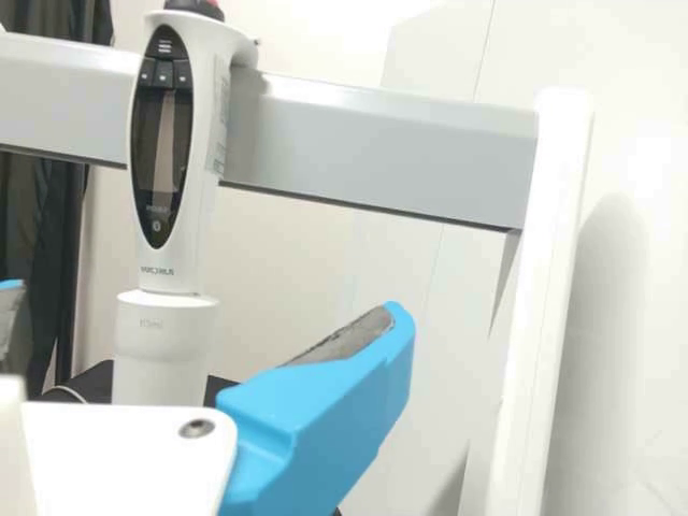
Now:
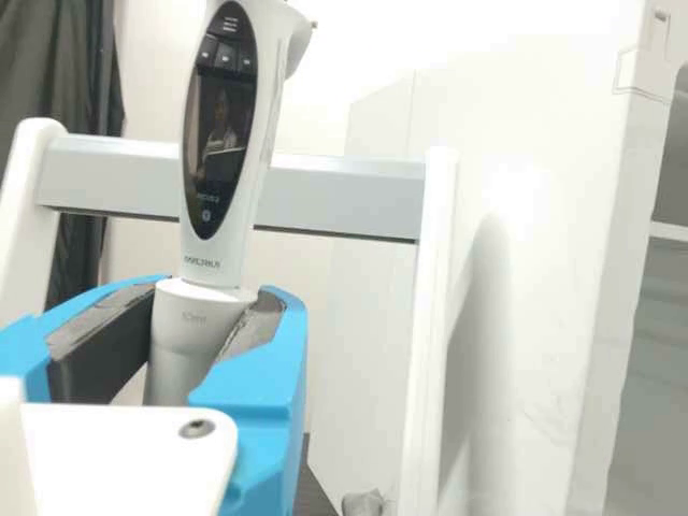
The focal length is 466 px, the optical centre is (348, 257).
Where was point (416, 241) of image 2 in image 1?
[514, 230]
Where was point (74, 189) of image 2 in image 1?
[8, 119]
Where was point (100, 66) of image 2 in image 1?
out of view
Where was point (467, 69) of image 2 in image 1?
out of view
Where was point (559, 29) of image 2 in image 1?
out of view
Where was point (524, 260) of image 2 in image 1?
[673, 270]
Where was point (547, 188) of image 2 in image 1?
out of view
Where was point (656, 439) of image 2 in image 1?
out of view
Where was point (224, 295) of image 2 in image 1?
moved
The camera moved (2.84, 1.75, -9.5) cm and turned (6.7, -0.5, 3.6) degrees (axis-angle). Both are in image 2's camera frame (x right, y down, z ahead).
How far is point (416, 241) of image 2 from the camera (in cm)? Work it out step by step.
In image 1: (514, 230)
Lens distortion: small
Corrected for the turn = (514, 230) rotated by (-6.7, 0.5, -3.6) degrees = (518, 274)
Shift in x = 518 − 416 = 102 px
Pixels from centre = 518 − 348 = 170 px
Depth = (focal length × move right − pixels from centre × move ahead) / shift = (466 × 2.84 − 170 × (-9.5)) / 102 = (1323.44 − (-1615)) / 102 = 2938.44 / 102 = 28.8 cm
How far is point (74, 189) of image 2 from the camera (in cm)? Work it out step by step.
In image 1: (8, 119)
Lens distortion: small
Corrected for the turn = (8, 119) rotated by (-6.7, 0.5, -3.6) degrees = (16, 198)
Shift in x = 16 − 74 = -58 px
Pixels from centre = 16 − 348 = -332 px
Depth = (focal length × move right − pixels from centre × move ahead) / shift = (466 × 2.84 − (-332) × (-9.5)) / (-58) = (1323.44 − 3154) / (-58) = -1830.56 / (-58) = 31.6 cm
